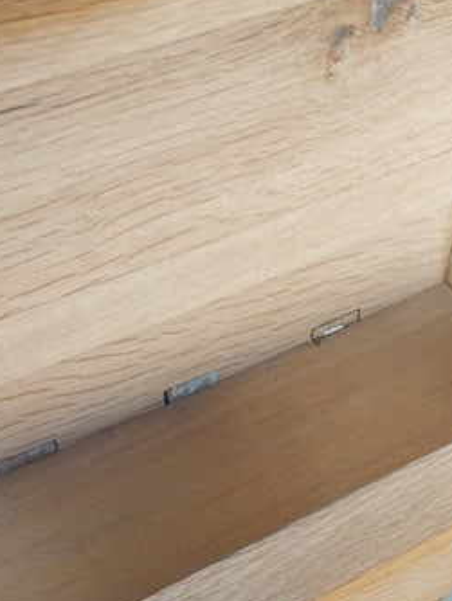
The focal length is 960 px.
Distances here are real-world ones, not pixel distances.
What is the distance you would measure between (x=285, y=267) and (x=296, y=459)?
0.16 metres

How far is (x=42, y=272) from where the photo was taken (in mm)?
472

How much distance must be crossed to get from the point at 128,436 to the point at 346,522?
21 centimetres

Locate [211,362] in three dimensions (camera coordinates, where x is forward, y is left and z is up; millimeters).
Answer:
(697, 10, -45)

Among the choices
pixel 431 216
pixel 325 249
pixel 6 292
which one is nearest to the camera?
pixel 6 292

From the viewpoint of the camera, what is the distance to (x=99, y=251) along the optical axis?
19.0 inches

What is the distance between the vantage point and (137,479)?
25.5 inches

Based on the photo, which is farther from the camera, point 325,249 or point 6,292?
point 325,249

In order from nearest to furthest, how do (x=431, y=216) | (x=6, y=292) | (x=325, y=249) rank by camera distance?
(x=6, y=292), (x=325, y=249), (x=431, y=216)

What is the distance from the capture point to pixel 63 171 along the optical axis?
0.44m

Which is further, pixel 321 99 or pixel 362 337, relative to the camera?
pixel 362 337

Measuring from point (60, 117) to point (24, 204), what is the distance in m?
0.04

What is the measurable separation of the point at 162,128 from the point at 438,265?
1.25 feet

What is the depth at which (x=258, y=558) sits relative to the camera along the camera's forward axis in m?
0.50

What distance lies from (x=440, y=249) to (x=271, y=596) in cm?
36

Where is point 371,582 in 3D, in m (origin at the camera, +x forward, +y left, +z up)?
(0.51, -0.08, -0.15)

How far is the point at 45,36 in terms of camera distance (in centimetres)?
39

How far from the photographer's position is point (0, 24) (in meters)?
0.38

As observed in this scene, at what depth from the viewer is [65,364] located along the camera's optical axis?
0.61m

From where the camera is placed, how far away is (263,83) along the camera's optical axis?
1.54 feet

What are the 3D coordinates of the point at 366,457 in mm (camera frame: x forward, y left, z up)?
(666, -99, -110)

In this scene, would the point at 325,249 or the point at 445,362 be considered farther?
the point at 445,362

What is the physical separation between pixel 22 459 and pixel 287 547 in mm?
221
